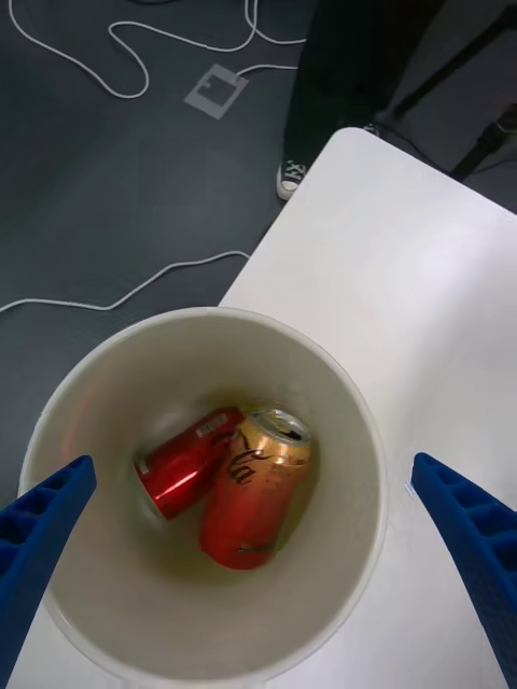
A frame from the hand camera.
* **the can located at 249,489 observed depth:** 33.4cm
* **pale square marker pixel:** 217,90
